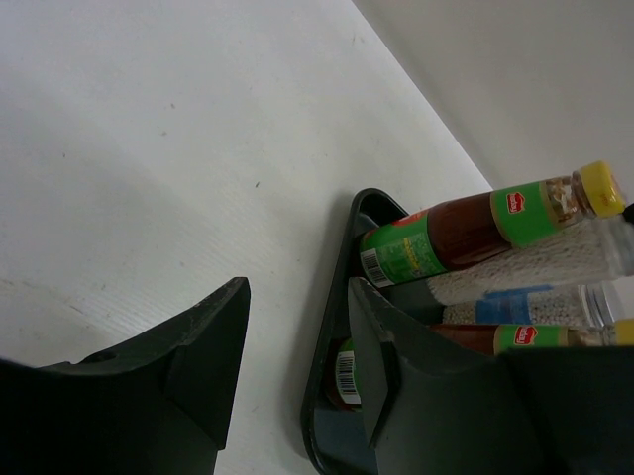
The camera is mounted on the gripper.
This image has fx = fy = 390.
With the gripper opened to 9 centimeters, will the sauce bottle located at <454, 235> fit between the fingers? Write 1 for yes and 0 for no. 1
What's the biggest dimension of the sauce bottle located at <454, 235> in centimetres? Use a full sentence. Based on the photo, the length of the sauce bottle located at <454, 235> is estimated at 17.5 centimeters.
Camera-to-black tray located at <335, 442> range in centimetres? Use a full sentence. From where the picture was taken, the black tray located at <335, 442> is about 27.1 centimeters away.
